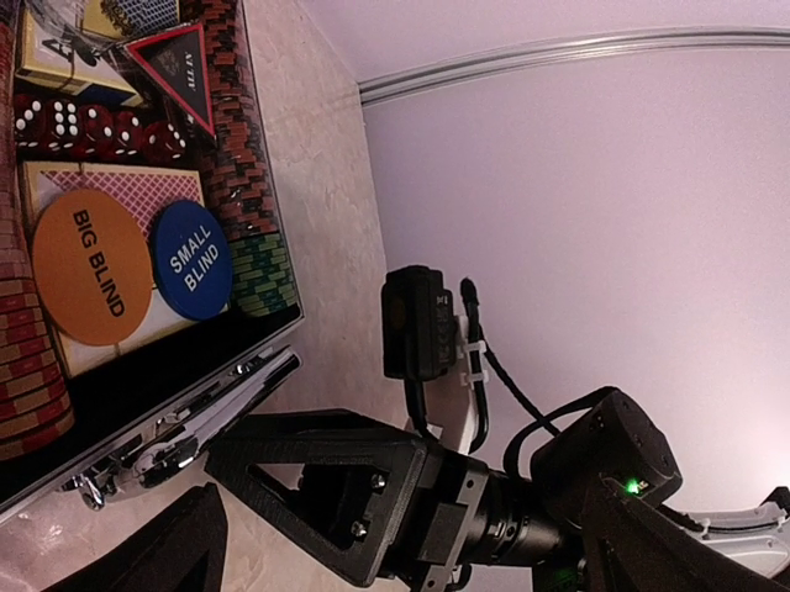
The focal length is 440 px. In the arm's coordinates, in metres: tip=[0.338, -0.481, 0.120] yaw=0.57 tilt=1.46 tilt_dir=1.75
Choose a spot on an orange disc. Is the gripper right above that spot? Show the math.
Orange disc: pixel (91, 262)
Going straight down, the gripper lands at: (102, 503)
Offset right in the picture ~ -0.055 m
Offset up in the picture ~ 0.057 m
Picture right, in the arm's axes = (cos(yaw), sin(yaw)) = (cos(0.57), sin(0.57)) = (0.842, 0.540)
Picture up, in the arm's axes = (-sin(yaw), cos(yaw)) = (-0.540, 0.842)
Move = offset right * picture right + offset up * picture up = -0.055 * (0.842, 0.540) + 0.057 * (-0.540, 0.842) = (-0.077, 0.018) m
Target = tip + move = (0.338, -0.481) + (-0.077, 0.018) = (0.261, -0.463) m
Distance to move = sqrt((-0.077)**2 + 0.018**2) = 0.079 m
Lined up (within 0.02 m)? 0.079 >= 0.02, so no
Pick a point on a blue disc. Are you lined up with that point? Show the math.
Blue disc: pixel (193, 268)
Going straight down, the gripper lands at: (102, 503)
Offset right in the picture ~ -0.017 m (measured in the arm's xy plane; from this camera angle, the point appears right of the landing spot)
Offset up in the picture ~ 0.089 m
Picture right, in the arm's axes = (cos(yaw), sin(yaw)) = (cos(0.57), sin(0.57)) = (0.842, 0.540)
Picture up, in the arm's axes = (-sin(yaw), cos(yaw)) = (-0.540, 0.842)
Move = offset right * picture right + offset up * picture up = -0.017 * (0.842, 0.540) + 0.089 * (-0.540, 0.842) = (-0.062, 0.066) m
Target = tip + move = (0.338, -0.481) + (-0.062, 0.066) = (0.276, -0.415) m
Distance to move = sqrt((-0.062)**2 + 0.066**2) = 0.091 m
Lined up (within 0.02 m)? 0.091 >= 0.02, so no
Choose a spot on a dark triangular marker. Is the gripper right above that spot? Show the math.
Dark triangular marker: pixel (170, 56)
Going straight down, the gripper lands at: (102, 503)
Offset right in the picture ~ -0.085 m (measured in the arm's xy plane; from this camera angle, the point appears right of the landing spot)
Offset up in the picture ~ 0.146 m
Picture right, in the arm's axes = (cos(yaw), sin(yaw)) = (cos(0.57), sin(0.57)) = (0.842, 0.540)
Picture up, in the arm's axes = (-sin(yaw), cos(yaw)) = (-0.540, 0.842)
Move = offset right * picture right + offset up * picture up = -0.085 * (0.842, 0.540) + 0.146 * (-0.540, 0.842) = (-0.150, 0.077) m
Target = tip + move = (0.338, -0.481) + (-0.150, 0.077) = (0.188, -0.404) m
Distance to move = sqrt((-0.150)**2 + 0.077**2) = 0.169 m
Lined up (within 0.02 m)? 0.169 >= 0.02, so no
